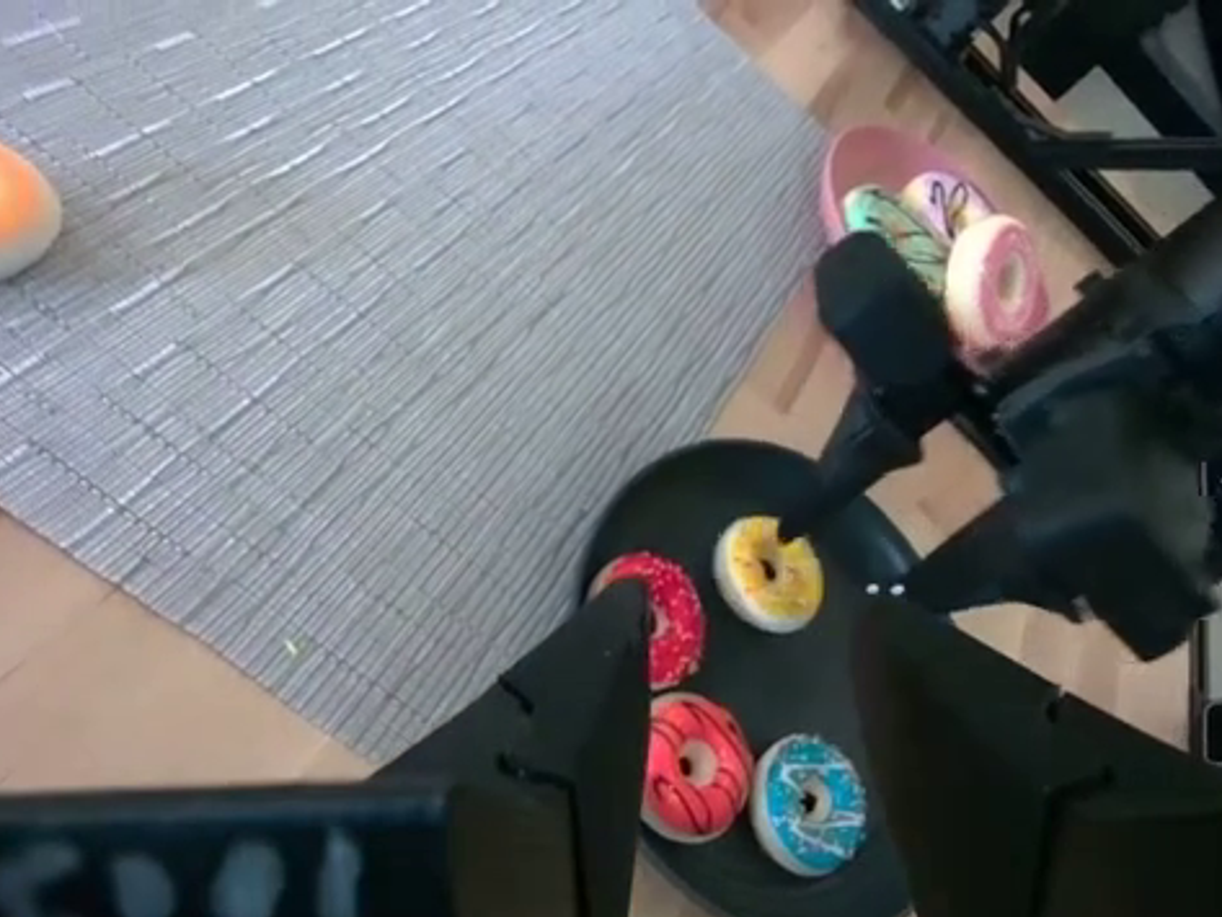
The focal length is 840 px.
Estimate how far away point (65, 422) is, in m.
0.257
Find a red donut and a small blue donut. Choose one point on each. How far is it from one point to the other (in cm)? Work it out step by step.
Red donut: pixel (698, 763), depth: about 30.1 cm
Small blue donut: pixel (809, 789), depth: about 32.0 cm
Gap across the image: about 4.6 cm
Depth gap = 32.0 - 30.1 = 1.9 cm
Straight-line distance = sqrt(gap across the image^2 + depth gap^2) = sqrt(4.6^2 + 1.9^2) = 5.0 cm
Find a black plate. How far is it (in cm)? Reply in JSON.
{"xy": [778, 675], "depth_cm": 34.7}
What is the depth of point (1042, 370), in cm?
27.0
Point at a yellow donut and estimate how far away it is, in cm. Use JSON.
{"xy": [768, 572], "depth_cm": 35.8}
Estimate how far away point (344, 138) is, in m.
0.346
